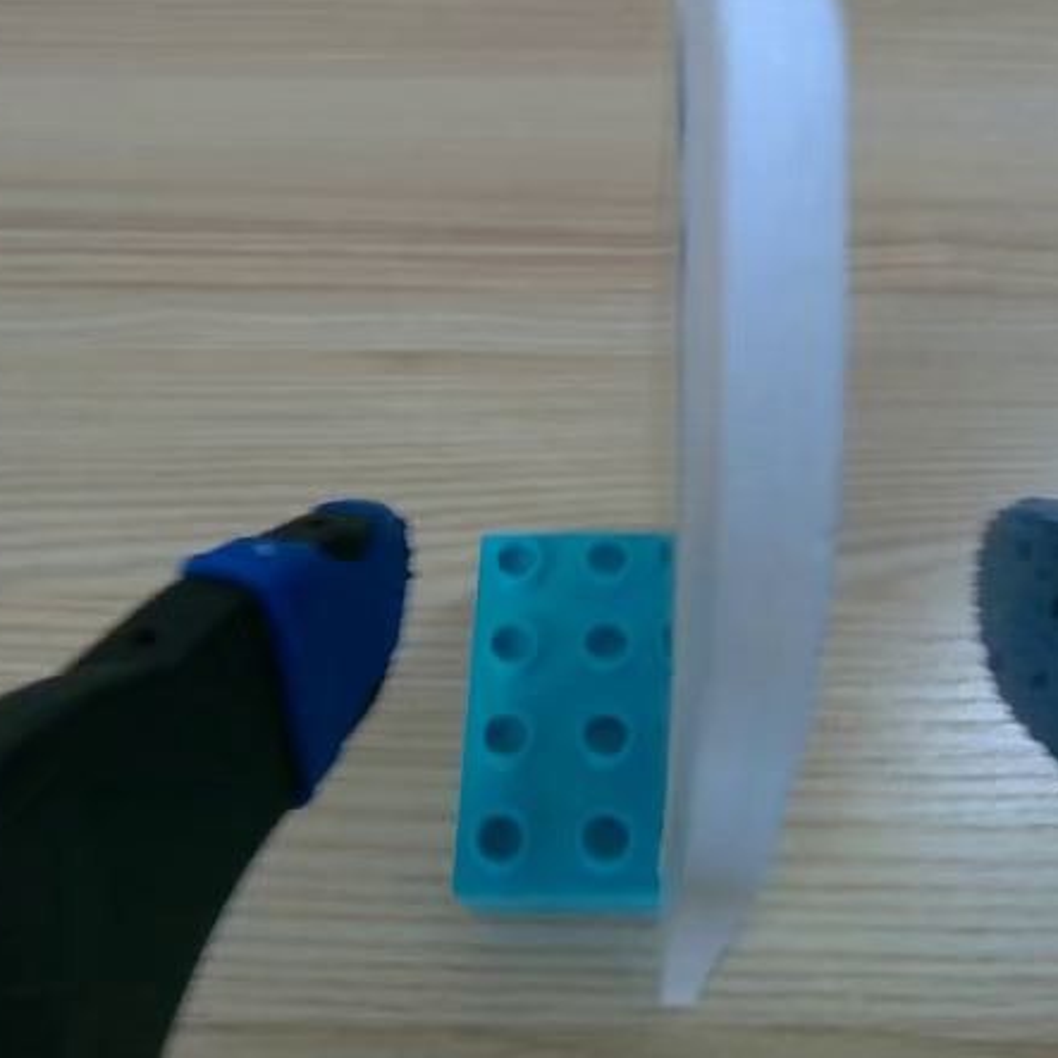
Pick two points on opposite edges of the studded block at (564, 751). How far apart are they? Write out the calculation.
Real span ≈ 5.9 cm
Edges: (555, 910), (578, 534)
Span in pixels = √((578 - 555)² + (910 - 534)²) = 377 px
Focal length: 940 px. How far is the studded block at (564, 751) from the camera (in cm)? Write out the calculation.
Distance from the camera = focal length · real span / span in pixels = 940 · 5.9 / 377 = 14.7 cm
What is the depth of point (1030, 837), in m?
0.169
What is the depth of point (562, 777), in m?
0.143
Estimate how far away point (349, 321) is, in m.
0.230
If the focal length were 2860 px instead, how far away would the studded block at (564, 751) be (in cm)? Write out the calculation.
Distance from the camera = focal length · real span / span in pixels = 2860 · 5.9 / 377 = 44.8 cm
